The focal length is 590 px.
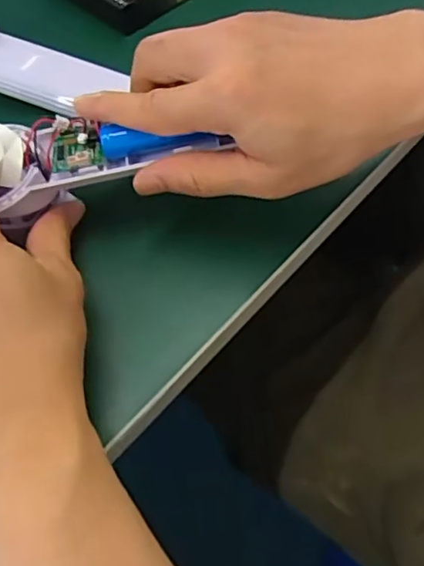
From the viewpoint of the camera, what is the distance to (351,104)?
248 mm

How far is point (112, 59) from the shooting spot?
43.1 cm

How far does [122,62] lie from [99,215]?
0.16 m

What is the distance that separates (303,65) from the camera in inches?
9.60

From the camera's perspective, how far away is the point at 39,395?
23.7 centimetres

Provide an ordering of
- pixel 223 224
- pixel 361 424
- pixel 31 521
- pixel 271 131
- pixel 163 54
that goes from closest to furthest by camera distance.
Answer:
pixel 31 521, pixel 271 131, pixel 163 54, pixel 223 224, pixel 361 424

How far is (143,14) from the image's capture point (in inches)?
16.55

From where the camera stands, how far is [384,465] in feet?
1.30

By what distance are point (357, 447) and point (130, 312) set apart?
0.19 meters

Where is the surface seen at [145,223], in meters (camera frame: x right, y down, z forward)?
(-0.038, -0.035, 0.333)

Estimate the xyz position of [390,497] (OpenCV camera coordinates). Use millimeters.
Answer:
(116, 137, 400)

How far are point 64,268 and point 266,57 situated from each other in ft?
0.45

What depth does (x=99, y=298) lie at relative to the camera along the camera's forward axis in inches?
12.37

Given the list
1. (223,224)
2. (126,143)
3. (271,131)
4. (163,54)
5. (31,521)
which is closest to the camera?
(31,521)

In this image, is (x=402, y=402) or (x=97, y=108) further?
(x=402, y=402)

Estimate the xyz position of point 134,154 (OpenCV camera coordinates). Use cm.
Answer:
(-4.1, -6.8, 30.4)

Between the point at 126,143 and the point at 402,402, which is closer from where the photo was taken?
the point at 126,143

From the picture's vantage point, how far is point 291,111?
0.799 feet

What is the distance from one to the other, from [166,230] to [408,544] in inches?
10.13

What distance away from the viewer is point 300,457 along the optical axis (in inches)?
16.47

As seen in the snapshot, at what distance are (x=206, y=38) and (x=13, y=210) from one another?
0.13m

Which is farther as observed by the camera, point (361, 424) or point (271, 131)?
point (361, 424)
